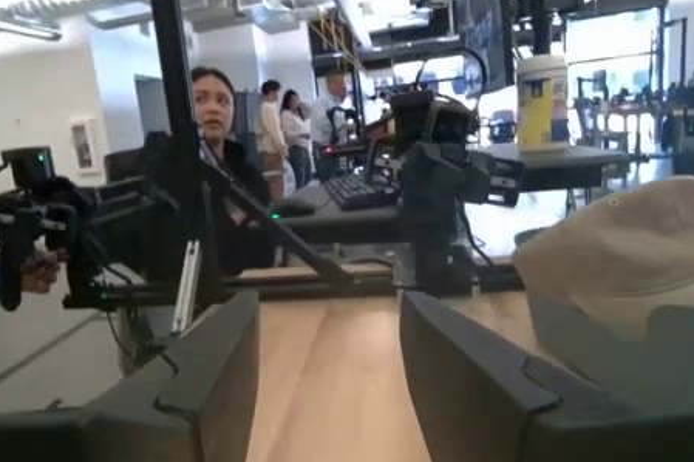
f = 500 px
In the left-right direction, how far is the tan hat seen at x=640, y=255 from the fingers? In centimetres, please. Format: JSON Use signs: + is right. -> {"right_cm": 27.6}
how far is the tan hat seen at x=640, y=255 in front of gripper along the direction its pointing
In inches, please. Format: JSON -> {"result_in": 10.9}
